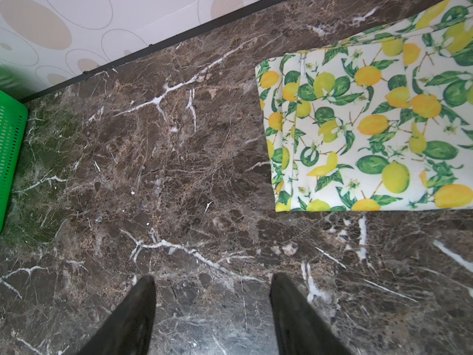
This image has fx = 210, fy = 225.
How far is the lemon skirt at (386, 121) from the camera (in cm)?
20.8
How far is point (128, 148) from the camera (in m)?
0.362
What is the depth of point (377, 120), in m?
0.204
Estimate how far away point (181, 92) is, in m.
0.340
